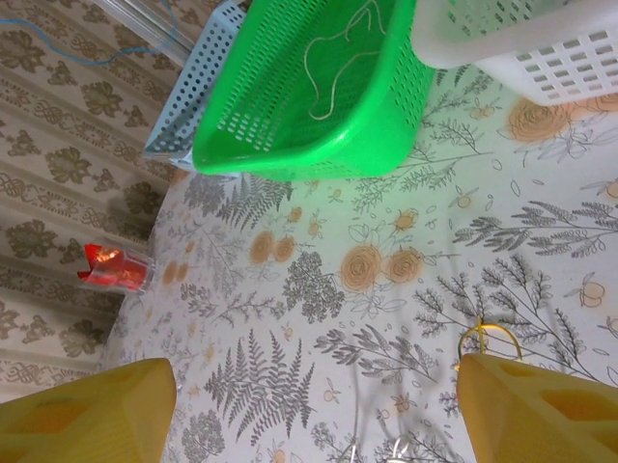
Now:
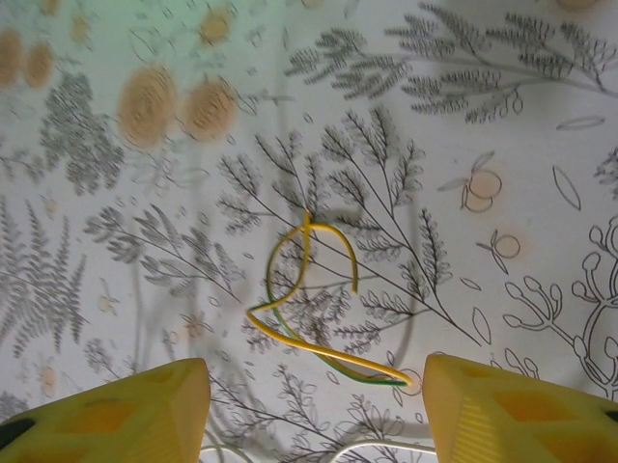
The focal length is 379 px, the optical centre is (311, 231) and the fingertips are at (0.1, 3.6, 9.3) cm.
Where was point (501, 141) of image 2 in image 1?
[597, 265]
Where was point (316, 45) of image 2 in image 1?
[470, 226]
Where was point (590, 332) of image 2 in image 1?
out of view
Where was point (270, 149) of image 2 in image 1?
[448, 284]
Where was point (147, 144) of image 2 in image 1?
[362, 288]
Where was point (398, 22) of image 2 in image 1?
[518, 211]
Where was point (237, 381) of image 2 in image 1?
[438, 441]
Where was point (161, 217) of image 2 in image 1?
[373, 332]
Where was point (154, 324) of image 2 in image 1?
[369, 406]
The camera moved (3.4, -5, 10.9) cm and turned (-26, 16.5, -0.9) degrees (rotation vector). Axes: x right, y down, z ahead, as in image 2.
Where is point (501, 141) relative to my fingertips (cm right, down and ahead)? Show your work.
Same point in image 1: (597, 265)
Lens distortion: too large to triangulate
Estimated depth ≈ 11.5 cm
Right of the camera = (x - centre x) * depth / focal length = (501 - 311) * 11.5 / 379 = 5.8 cm
Down from the camera = (y - centre y) * depth / focal length = (141 - 231) * 11.5 / 379 = -2.7 cm
From the fingertips = (right, down, depth) - fingertips = (5.8, -2.7, 11.5) - (0.1, 3.6, 9.3) = (5.7, -6.3, 2.2) cm
Is that point where the fingertips would close? no
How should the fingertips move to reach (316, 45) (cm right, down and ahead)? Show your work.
Same point in image 1: (470, 226)
Lens distortion: small
With the camera's turn undone = (470, 226) rotated by (26, -16.5, 0.9) degrees = (363, 49)
Shift in x = 363 - 316 = 47 px
Pixels from centre = 363 - 311 = 52 px
Depth = (focal length * move right - pixels from centre * move ahead) / shift = (379 * 3.4 - 52 * 10.9) / 47 = (1288.6 - 566.8) / 47 = 721.8 / 47 = 15.4 cm
Right of the camera = (x - centre x) * depth / focal length = (316 - 311) * 15.4 / 379 = 0.2 cm
Down from the camera = (y - centre y) * depth / focal length = (45 - 231) * 15.4 / 379 = -7.6 cm
From the fingertips = (right, down, depth) - fingertips = (0.2, -7.6, 15.4) - (0.1, 3.6, 9.3) = (0.1, -11.2, 6.1) cm
Is that point where the fingertips would close? no
